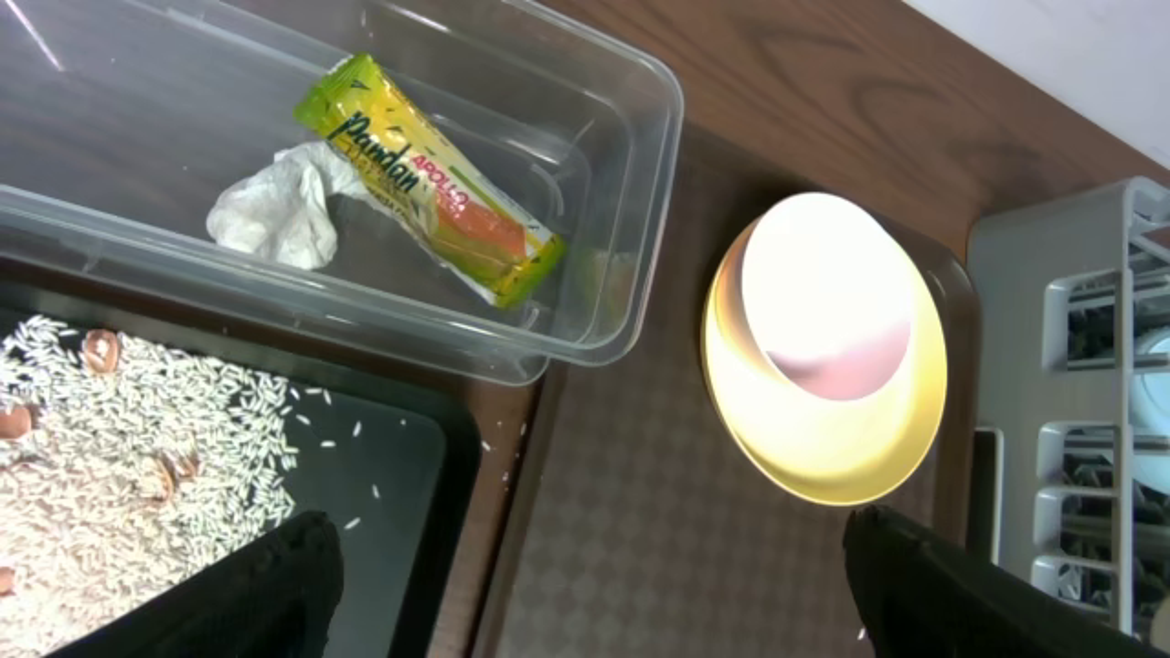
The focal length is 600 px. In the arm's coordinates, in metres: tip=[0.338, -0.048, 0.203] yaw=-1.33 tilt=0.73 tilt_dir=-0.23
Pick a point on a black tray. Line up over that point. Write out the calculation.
Black tray: pixel (412, 456)
Going straight down, the gripper lands at: (422, 471)
Error right in the image ≈ -0.006 m
Error up in the image ≈ 0.007 m
Image right, in the arm's axes = (cos(yaw), sin(yaw)) = (cos(-1.33), sin(-1.33)) = (0.238, -0.971)
Image up, in the arm's axes = (-sin(yaw), cos(yaw)) = (0.971, 0.238)
Move = error right × image right + error up × image up = -0.006 × (0.238, -0.971) + 0.007 × (0.971, 0.238) = (0.005, 0.007) m
New position = tip + move = (0.338, -0.048) + (0.005, 0.007) = (0.343, -0.041) m
Distance to move = √(0.005² + 0.007²) = 0.009 m
Lined up to begin with (within 0.02 m)? 0.009 < 0.02, so yes
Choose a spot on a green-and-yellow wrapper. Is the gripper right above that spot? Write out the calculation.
Green-and-yellow wrapper: pixel (472, 227)
Going straight down, the gripper lands at: (422, 471)
Error right in the image ≈ 0.015 m
Error up in the image ≈ 0.119 m
Image right, in the arm's axes = (cos(yaw), sin(yaw)) = (cos(-1.33), sin(-1.33)) = (0.238, -0.971)
Image up, in the arm's axes = (-sin(yaw), cos(yaw)) = (0.971, 0.238)
Move = error right × image right + error up × image up = 0.015 × (0.238, -0.971) + 0.119 × (0.971, 0.238) = (0.119, 0.014) m
New position = tip + move = (0.338, -0.048) + (0.119, 0.014) = (0.457, -0.034) m
Distance to move = √(0.119² + 0.014²) = 0.120 m
Lined up (within 0.02 m)? 0.120 ≥ 0.02, so no
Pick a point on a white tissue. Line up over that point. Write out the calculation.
White tissue: pixel (269, 222)
Going straight down, the gripper lands at: (422, 471)
Error right in the image ≈ -0.072 m
Error up in the image ≈ 0.103 m
Image right, in the arm's axes = (cos(yaw), sin(yaw)) = (cos(-1.33), sin(-1.33)) = (0.238, -0.971)
Image up, in the arm's axes = (-sin(yaw), cos(yaw)) = (0.971, 0.238)
Move = error right × image right + error up × image up = -0.072 × (0.238, -0.971) + 0.103 × (0.971, 0.238) = (0.083, 0.094) m
New position = tip + move = (0.338, -0.048) + (0.083, 0.094) = (0.421, 0.046) m
Distance to move = √(0.083² + 0.094²) = 0.125 m
Lined up to begin with (within 0.02 m)? 0.125 ≥ 0.02, so no
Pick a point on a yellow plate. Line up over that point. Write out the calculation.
Yellow plate: pixel (838, 448)
Going straight down, the gripper lands at: (422, 471)
Error right in the image ≈ 0.252 m
Error up in the image ≈ 0.011 m
Image right, in the arm's axes = (cos(yaw), sin(yaw)) = (cos(-1.33), sin(-1.33)) = (0.238, -0.971)
Image up, in the arm's axes = (-sin(yaw), cos(yaw)) = (0.971, 0.238)
Move = error right × image right + error up × image up = 0.252 × (0.238, -0.971) + 0.011 × (0.971, 0.238) = (0.071, -0.242) m
New position = tip + move = (0.338, -0.048) + (0.071, -0.242) = (0.409, -0.290) m
Distance to move = √(0.071² + (-0.242)²) = 0.252 m
Lined up to begin with (within 0.02 m)? 0.252 ≥ 0.02, so no
